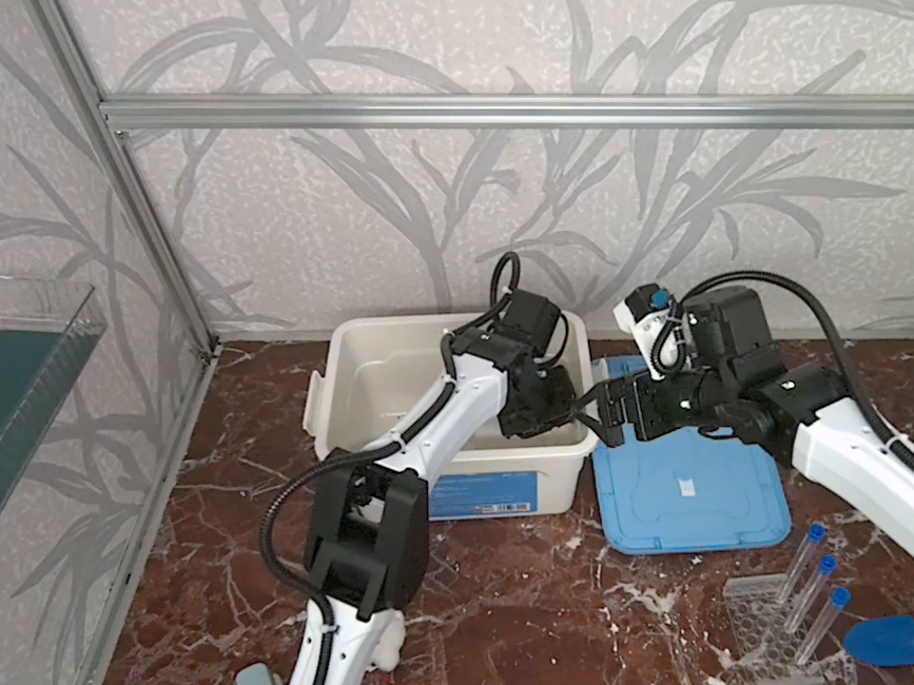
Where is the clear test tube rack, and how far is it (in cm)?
(762, 646), 91.5 cm
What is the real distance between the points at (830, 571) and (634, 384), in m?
0.296
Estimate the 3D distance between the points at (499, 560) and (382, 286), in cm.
48.4
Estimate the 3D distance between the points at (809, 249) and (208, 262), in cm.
90.2
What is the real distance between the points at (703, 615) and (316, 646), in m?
0.482
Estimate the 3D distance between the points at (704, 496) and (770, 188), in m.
0.440
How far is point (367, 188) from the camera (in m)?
1.072
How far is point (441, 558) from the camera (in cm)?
99.2
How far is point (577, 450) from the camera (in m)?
0.887
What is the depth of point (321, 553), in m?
0.664
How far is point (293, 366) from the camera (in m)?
1.202
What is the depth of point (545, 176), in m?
1.067
